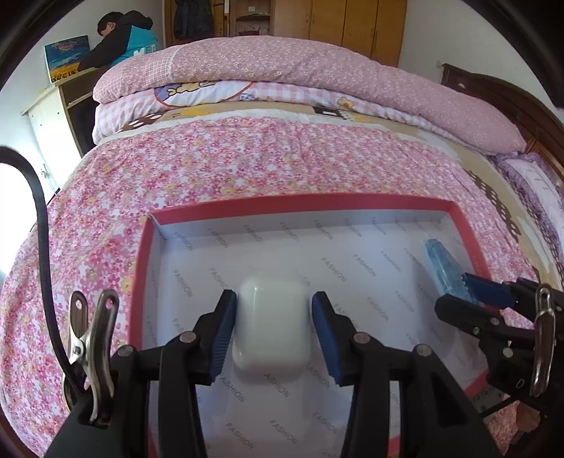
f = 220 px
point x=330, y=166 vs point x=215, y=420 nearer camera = point x=215, y=420
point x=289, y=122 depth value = 33.2 centimetres
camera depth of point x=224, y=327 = 9.2 centimetres
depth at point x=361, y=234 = 16.9 centimetres
